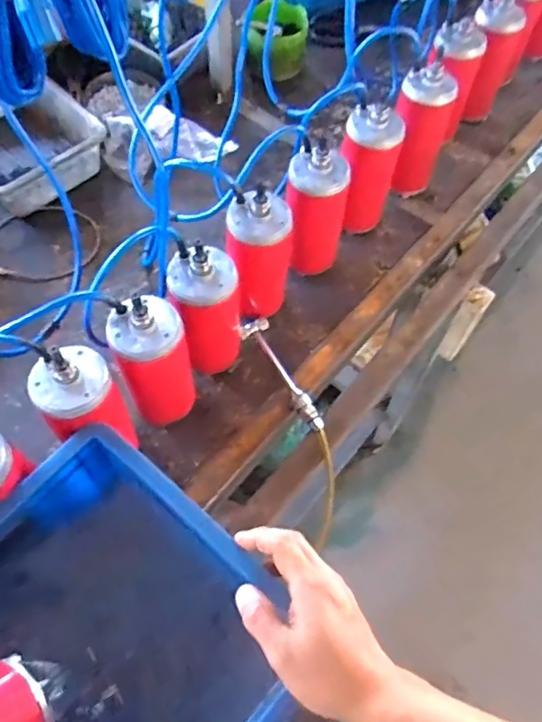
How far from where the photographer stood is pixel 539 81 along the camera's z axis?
99.4cm

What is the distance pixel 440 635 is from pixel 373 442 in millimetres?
542

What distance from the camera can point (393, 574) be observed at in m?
1.42

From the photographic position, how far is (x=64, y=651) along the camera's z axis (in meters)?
0.51

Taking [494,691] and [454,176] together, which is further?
[494,691]

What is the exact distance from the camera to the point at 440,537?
1514mm

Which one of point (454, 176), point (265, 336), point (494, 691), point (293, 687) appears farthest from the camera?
point (494, 691)

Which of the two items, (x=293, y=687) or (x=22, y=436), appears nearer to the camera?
(x=293, y=687)

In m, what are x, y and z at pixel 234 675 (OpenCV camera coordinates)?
(-0.036, 0.309, 0.537)

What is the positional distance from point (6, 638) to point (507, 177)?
3.017 feet

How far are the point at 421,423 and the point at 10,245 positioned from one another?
3.555ft

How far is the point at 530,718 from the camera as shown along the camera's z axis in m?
1.33

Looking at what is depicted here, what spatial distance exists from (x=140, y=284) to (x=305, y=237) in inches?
9.79

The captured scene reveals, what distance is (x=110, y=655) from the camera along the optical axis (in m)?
0.52

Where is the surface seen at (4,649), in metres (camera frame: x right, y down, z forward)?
(-0.238, 0.258, 0.489)

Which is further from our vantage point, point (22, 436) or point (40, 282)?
point (40, 282)

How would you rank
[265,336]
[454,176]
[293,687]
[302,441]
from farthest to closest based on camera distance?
[454,176] > [265,336] > [302,441] > [293,687]

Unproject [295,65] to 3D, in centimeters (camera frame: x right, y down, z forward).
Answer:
(4.2, -50.9, 94.0)

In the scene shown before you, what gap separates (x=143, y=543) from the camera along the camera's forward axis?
0.57 metres

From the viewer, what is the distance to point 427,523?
4.973 feet

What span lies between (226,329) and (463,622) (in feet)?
3.94

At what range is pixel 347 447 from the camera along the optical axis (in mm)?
1383

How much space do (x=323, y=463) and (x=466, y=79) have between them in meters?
0.63
